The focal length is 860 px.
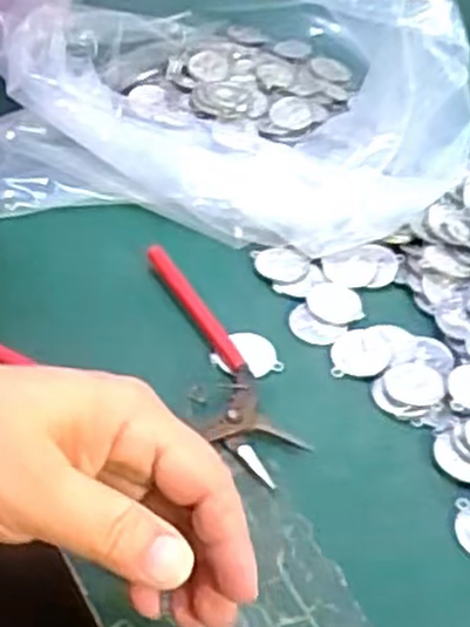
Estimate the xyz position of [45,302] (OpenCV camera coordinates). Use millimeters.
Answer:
(-104, -6, 469)

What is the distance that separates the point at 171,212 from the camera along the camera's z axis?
495 millimetres

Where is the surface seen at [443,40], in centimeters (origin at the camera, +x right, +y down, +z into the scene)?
(11.8, -15.5, 49.0)

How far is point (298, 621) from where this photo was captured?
33.1 centimetres

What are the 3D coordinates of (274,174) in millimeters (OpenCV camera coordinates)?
(23, -79, 492)

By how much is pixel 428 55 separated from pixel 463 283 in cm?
13.5

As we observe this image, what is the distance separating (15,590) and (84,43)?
13.55 inches

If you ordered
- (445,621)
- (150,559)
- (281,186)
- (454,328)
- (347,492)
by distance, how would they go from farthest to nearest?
1. (281,186)
2. (454,328)
3. (347,492)
4. (445,621)
5. (150,559)

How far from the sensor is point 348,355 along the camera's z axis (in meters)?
0.43

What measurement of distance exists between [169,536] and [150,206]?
0.887ft

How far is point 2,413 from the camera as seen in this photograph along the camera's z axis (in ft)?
0.86

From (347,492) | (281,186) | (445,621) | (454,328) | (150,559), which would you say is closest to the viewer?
(150,559)

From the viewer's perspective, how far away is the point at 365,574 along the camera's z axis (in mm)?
350

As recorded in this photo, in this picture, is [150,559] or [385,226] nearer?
[150,559]

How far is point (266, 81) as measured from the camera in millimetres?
574

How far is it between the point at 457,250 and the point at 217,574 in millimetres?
256

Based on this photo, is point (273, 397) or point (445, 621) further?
point (273, 397)

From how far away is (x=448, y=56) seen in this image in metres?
0.49

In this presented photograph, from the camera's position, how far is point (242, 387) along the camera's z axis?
1.341 ft

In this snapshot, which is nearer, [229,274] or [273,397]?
[273,397]

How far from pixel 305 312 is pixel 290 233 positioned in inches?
2.03

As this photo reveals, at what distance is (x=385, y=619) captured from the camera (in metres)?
0.34

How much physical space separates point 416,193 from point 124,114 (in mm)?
176
